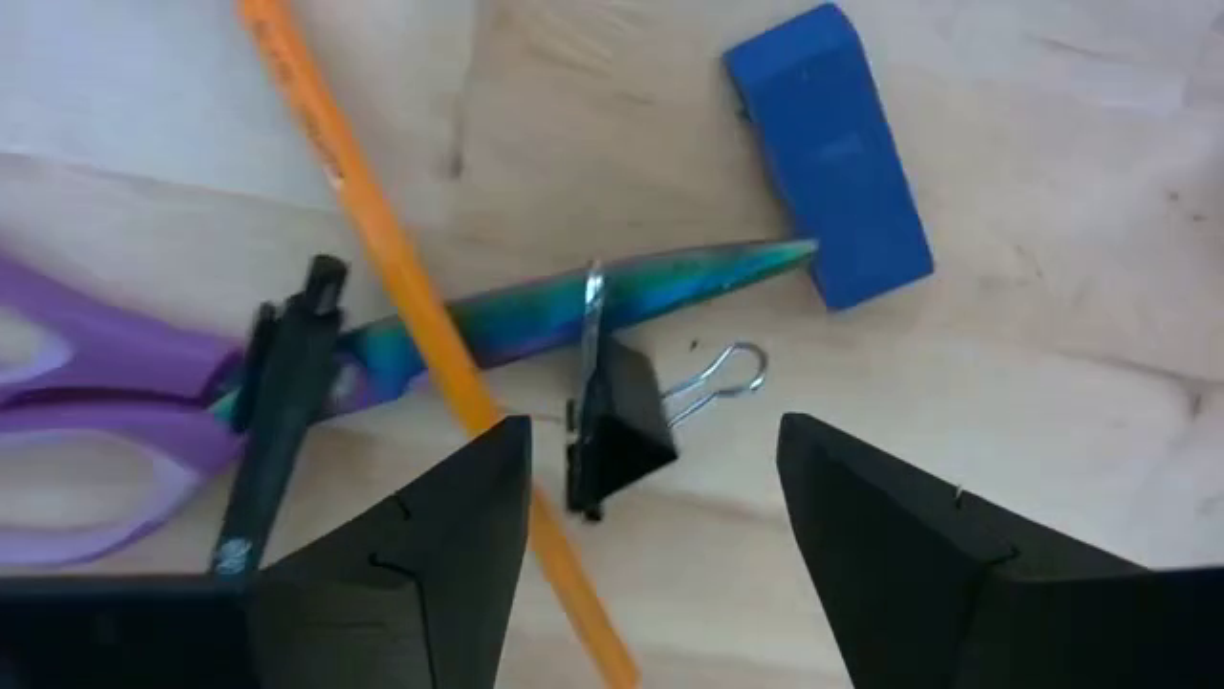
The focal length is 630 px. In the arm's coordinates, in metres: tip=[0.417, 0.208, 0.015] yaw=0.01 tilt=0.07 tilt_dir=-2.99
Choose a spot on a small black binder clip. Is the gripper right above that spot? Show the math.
Small black binder clip: at (616, 431)
Going straight down, the gripper lands at: (667, 397)
Gap right in the picture ≈ -0.009 m
Gap up in the picture ≈ 0.009 m (measured in the arm's xy plane; from this camera angle, the point appears below the landing spot)
Picture right, in the arm's axes = (cos(yaw), sin(yaw)) = (cos(0.01), sin(0.01)) = (1.000, 0.010)
Picture up, in the arm's axes = (-sin(yaw), cos(yaw)) = (-0.010, 1.000)
Move = gap right × picture right + gap up × picture up = -0.009 × (1.000, 0.010) + 0.009 × (-0.010, 1.000) = (-0.009, 0.009) m
Goal = tip + move = (0.417, 0.208) + (-0.009, 0.009) = (0.408, 0.217) m
Distance to move = √((-0.009)² + 0.009²) = 0.013 m
Lined up (within 0.02 m)? 0.013 < 0.02, so yes
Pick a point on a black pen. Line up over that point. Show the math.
Black pen: at (278, 422)
Going straight down, the gripper lands at: (667, 397)
Gap right in the picture ≈ -0.073 m
Gap up in the picture ≈ 0.002 m
Picture right, in the arm's axes = (cos(yaw), sin(yaw)) = (cos(0.01), sin(0.01)) = (1.000, 0.010)
Picture up, in the arm's axes = (-sin(yaw), cos(yaw)) = (-0.010, 1.000)
Move = gap right × picture right + gap up × picture up = -0.073 × (1.000, 0.010) + 0.002 × (-0.010, 1.000) = (-0.073, 0.001) m
Goal = tip + move = (0.417, 0.208) + (-0.073, 0.001) = (0.344, 0.209) m
Distance to move = √((-0.073)² + 0.001²) = 0.073 m
Lined up before moving (within 0.02 m)? 0.073 ≥ 0.02, so no
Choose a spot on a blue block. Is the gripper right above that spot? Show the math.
Blue block: at (830, 155)
Going straight down, the gripper lands at: (667, 397)
Gap right in the picture ≈ 0.025 m
Gap up in the picture ≈ 0.049 m
Picture right, in the arm's axes = (cos(yaw), sin(yaw)) = (cos(0.01), sin(0.01)) = (1.000, 0.010)
Picture up, in the arm's axes = (-sin(yaw), cos(yaw)) = (-0.010, 1.000)
Move = gap right × picture right + gap up × picture up = 0.025 × (1.000, 0.010) + 0.049 × (-0.010, 1.000) = (0.025, 0.049) m
Goal = tip + move = (0.417, 0.208) + (0.025, 0.049) = (0.442, 0.257) m
Distance to move = √(0.025² + 0.049²) = 0.055 m
Lined up (within 0.02 m)? 0.055 ≥ 0.02, so no
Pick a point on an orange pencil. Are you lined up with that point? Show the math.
Orange pencil: at (414, 328)
Going straight down, the gripper lands at: (667, 397)
Gap right in the picture ≈ -0.046 m
Gap up in the picture ≈ 0.019 m
Picture right, in the arm's axes = (cos(yaw), sin(yaw)) = (cos(0.01), sin(0.01)) = (1.000, 0.010)
Picture up, in the arm's axes = (-sin(yaw), cos(yaw)) = (-0.010, 1.000)
Move = gap right × picture right + gap up × picture up = -0.046 × (1.000, 0.010) + 0.019 × (-0.010, 1.000) = (-0.046, 0.019) m
Goal = tip + move = (0.417, 0.208) + (-0.046, 0.019) = (0.371, 0.227) m
Distance to move = √((-0.046)² + 0.019²) = 0.050 m
Lined up (within 0.02 m)? 0.050 ≥ 0.02, so no
